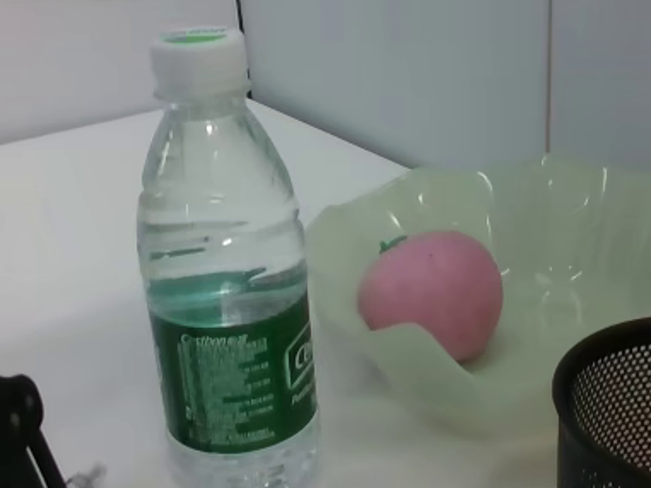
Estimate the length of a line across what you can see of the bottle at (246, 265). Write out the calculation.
Physical span ≈ 5.7 cm
Opposite edges: (142, 274), (304, 261)
Span in the image = √((304 - 142)² + (274 - 261)²) = 163 px
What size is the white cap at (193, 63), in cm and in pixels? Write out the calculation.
Physical span ≈ 2.9 cm
Opposite edges: (154, 69), (244, 56)
Span in the image = √((244 - 154)² + (69 - 56)²) = 91 px
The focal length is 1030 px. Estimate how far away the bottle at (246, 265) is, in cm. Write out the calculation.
Distance = focal length × physical span / span in the image = 1030 × 5.7 / 163 = 36.0 cm
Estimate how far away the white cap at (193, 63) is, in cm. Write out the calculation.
Distance = focal length × physical span / span in the image = 1030 × 2.9 / 91 = 32.8 cm
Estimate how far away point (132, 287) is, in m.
0.576
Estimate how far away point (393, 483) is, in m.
0.404
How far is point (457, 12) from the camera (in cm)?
63.7
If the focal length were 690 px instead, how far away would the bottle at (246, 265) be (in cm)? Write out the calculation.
Distance = focal length × physical span / span in the image = 690 × 5.7 / 163 = 24.1 cm
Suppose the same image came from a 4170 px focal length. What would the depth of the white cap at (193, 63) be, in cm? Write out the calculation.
Distance = focal length × physical span / span in the image = 4170 × 2.9 / 91 = 132.9 cm
